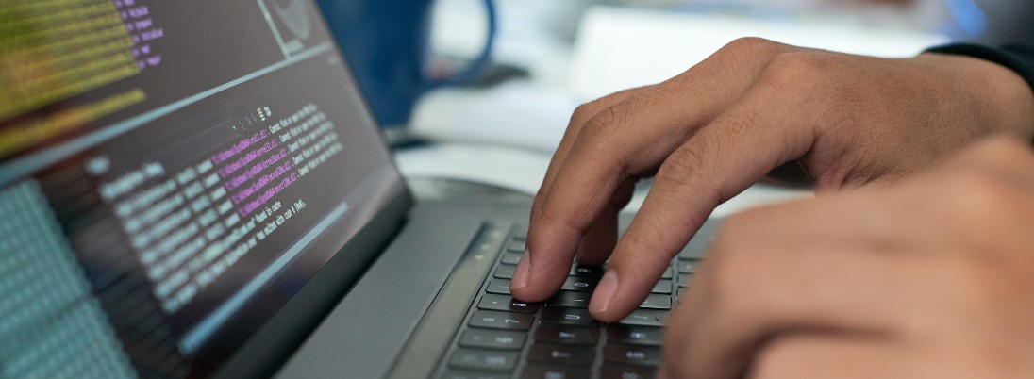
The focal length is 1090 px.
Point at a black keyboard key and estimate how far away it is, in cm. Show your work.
Pixel: (483, 359)
Opposite edges: (449, 359), (516, 360)
Size in pixels = √((516 - 449)² + (360 - 359)²) = 67 px
True size ≈ 1.6 cm
Distance = focal length · true size / size in pixels = 1090 · 1.6 / 67 = 26.0 cm
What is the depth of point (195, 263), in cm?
25.2
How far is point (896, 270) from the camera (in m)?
0.20
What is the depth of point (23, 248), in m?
0.22
